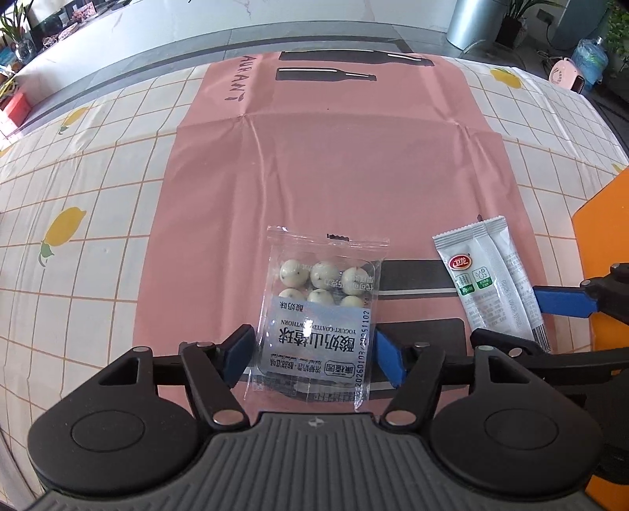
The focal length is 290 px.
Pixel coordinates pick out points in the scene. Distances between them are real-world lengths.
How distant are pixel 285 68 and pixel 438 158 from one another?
0.179 metres

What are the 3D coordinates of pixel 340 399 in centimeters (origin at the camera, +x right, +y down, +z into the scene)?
(1.3, 6.9, 13.6)

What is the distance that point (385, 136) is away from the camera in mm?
219

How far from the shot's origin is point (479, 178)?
208 millimetres

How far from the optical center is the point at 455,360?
9.1 centimetres

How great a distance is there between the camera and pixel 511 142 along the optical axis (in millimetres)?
226

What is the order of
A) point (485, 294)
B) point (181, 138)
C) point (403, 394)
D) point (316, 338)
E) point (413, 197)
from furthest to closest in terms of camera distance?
point (181, 138)
point (413, 197)
point (485, 294)
point (316, 338)
point (403, 394)

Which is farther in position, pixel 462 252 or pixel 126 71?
pixel 126 71

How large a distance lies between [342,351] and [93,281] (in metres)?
0.185

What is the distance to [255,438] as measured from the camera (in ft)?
0.174

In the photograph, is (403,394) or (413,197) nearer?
(403,394)

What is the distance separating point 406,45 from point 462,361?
1420 mm

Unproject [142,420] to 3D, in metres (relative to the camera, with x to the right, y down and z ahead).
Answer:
(-0.040, 0.037, 0.052)

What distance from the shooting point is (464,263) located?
0.175 m

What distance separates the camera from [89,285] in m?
0.173

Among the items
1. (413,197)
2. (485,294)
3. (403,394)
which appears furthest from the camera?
(413,197)

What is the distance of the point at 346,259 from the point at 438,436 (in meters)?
0.115

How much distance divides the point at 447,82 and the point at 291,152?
0.207 metres

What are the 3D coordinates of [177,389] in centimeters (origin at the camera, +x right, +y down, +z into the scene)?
(-8.0, 7.4, 14.5)

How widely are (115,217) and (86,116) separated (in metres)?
0.202

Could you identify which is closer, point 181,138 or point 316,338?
point 316,338

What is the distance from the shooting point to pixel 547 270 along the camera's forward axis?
0.593 feet

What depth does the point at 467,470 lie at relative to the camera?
0.129 ft
